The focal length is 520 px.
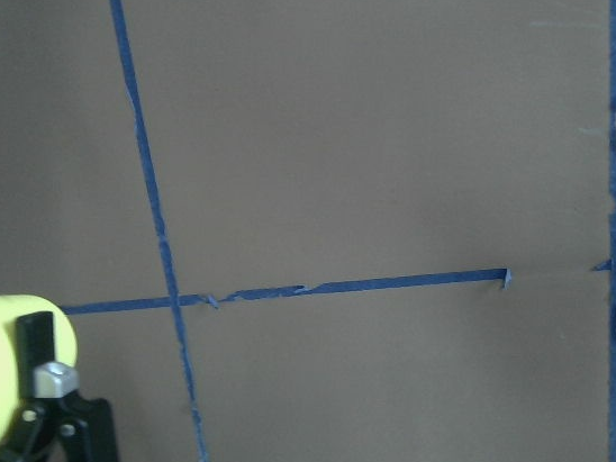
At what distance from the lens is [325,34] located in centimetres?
42.3

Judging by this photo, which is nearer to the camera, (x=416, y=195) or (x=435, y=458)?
(x=416, y=195)

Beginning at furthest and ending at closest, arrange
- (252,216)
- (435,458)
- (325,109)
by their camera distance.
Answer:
(435,458) → (252,216) → (325,109)

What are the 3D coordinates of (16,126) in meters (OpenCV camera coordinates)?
(-0.262, -0.094, 0.467)

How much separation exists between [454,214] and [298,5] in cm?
21.9

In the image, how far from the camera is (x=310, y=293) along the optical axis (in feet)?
1.567

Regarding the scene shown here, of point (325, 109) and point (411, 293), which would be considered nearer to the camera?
point (325, 109)

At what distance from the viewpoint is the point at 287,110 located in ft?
1.446

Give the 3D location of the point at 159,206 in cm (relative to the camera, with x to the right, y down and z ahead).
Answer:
(-13.5, -2.2, 47.2)

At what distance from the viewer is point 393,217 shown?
453 mm

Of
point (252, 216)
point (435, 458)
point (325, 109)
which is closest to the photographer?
point (325, 109)

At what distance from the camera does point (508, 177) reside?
0.436m

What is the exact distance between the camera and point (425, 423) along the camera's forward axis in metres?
0.497

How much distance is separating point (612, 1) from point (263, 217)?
33.1cm

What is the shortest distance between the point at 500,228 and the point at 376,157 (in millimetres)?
124

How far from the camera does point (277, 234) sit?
46.7cm

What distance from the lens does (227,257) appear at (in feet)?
1.565

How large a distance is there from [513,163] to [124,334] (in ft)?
1.277

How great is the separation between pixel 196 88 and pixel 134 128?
67 mm

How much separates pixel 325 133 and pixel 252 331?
0.196 meters

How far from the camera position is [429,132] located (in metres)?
0.433

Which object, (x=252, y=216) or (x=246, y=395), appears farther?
(x=246, y=395)

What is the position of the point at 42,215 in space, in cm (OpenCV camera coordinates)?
(-24.6, -1.5, 48.5)
